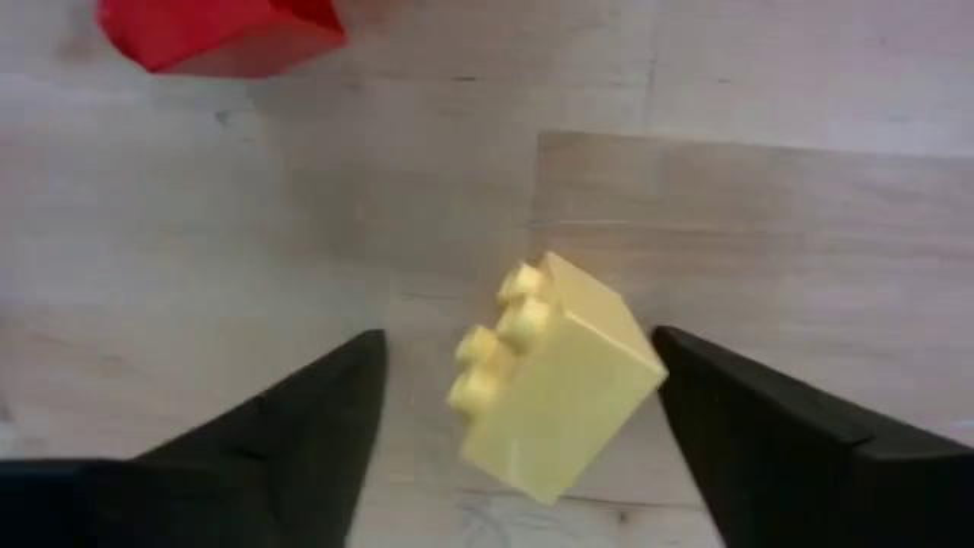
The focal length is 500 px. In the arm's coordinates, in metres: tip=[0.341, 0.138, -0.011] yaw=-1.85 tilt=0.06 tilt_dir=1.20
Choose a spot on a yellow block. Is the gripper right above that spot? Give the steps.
Yellow block: pixel (551, 379)
Spot straight below the gripper: (533, 354)
Offset right in the picture ≈ 0.001 m
Offset up in the picture ≈ 0.015 m (measured in the arm's xy plane; from this camera angle, the point appears below the landing spot)
Picture right, in the arm's axes = (cos(yaw), sin(yaw)) = (cos(-1.85), sin(-1.85)) = (-0.276, -0.961)
Picture up, in the arm's axes = (-sin(yaw), cos(yaw)) = (0.961, -0.276)
Move = offset right × picture right + offset up × picture up = 0.001 × (-0.276, -0.961) + 0.015 × (0.961, -0.276) = (0.014, -0.005) m
Target = tip + move = (0.341, 0.138) + (0.014, -0.005) = (0.355, 0.133) m
Length of the move = √(0.014² + (-0.005)²) = 0.015 m
Lined up (within 0.02 m)? 0.015 < 0.02, so yes
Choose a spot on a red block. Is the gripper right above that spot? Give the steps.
Red block: pixel (221, 35)
Spot straight below the gripper: (533, 354)
Offset right in the picture ≈ -0.040 m
Offset up in the picture ≈ 0.060 m
Picture right, in the arm's axes = (cos(yaw), sin(yaw)) = (cos(-1.85), sin(-1.85)) = (-0.276, -0.961)
Picture up, in the arm's axes = (-sin(yaw), cos(yaw)) = (0.961, -0.276)
Move = offset right × picture right + offset up × picture up = -0.040 × (-0.276, -0.961) + 0.060 × (0.961, -0.276) = (0.069, 0.022) m
Target = tip + move = (0.341, 0.138) + (0.069, 0.022) = (0.410, 0.160) m
Length of the move = √(0.069² + 0.022²) = 0.072 m
Lined up (within 0.02 m)? 0.072 ≥ 0.02, so no
